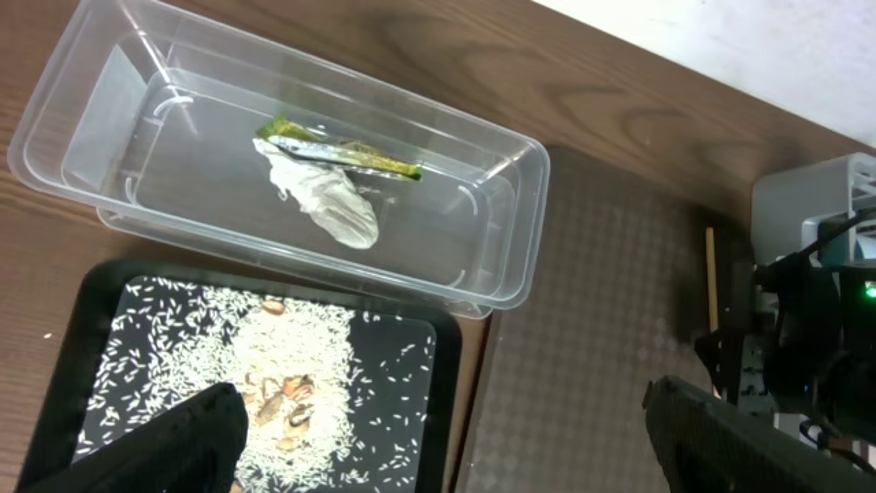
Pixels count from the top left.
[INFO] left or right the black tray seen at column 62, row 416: Left.
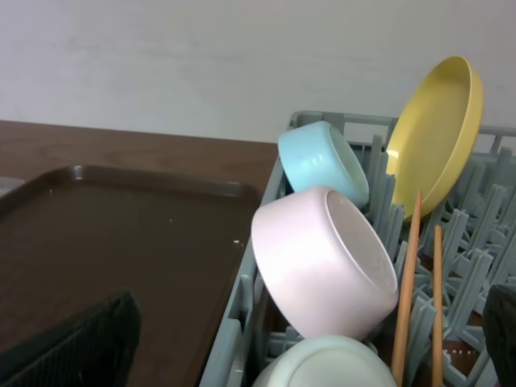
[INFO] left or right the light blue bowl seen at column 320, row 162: Right.
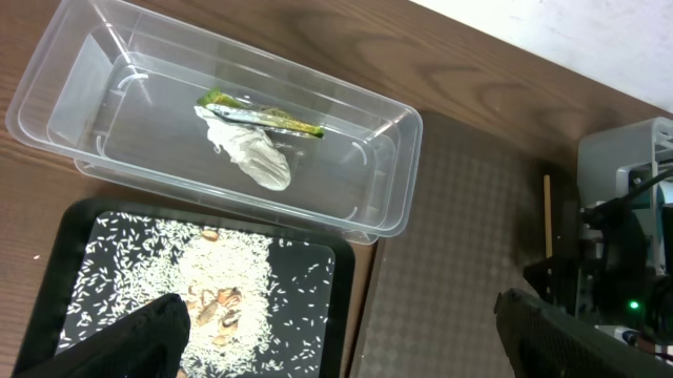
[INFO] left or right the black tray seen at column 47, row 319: Left.
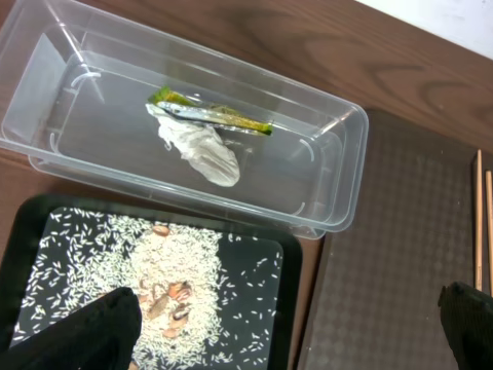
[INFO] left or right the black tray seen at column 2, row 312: Left.
